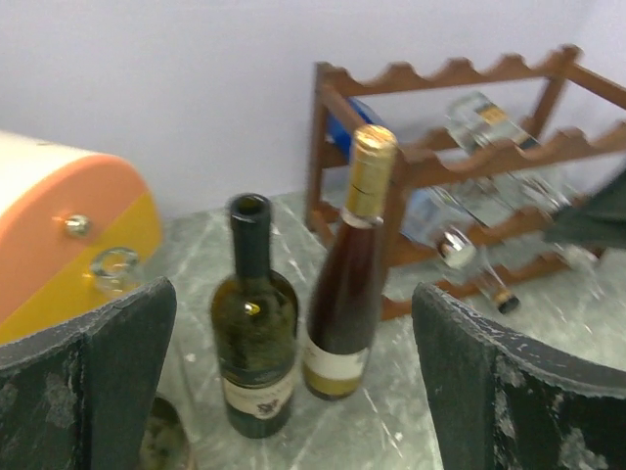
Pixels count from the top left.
Of the point at (469, 30) and the point at (47, 219), is the latter farther from the camera?
No.
What's the z-distance of the point at (204, 445) from the camera in centimeters?
Looks like 43.8cm.
Is the point at (338, 111) nearer to the camera than the point at (121, 321), or the other way round?
The nearer one is the point at (121, 321).
What's the length of the vector from the point at (338, 111) to the point at (469, 30) in centimeters?
Looks like 37.4cm.
What's the range from the camera to the point at (181, 237) in centimeters?
It's 66.4cm away.
how far between the point at (181, 237) and the point at (322, 214)
I need it in centimeters.
The distance is about 22.5cm.
For this image, determine the depth of the point at (322, 214). I need it in centimeters.
66.9cm from the camera.
The point at (47, 219) from the point at (121, 321), distance in centimeters?
Looks like 29.8cm.
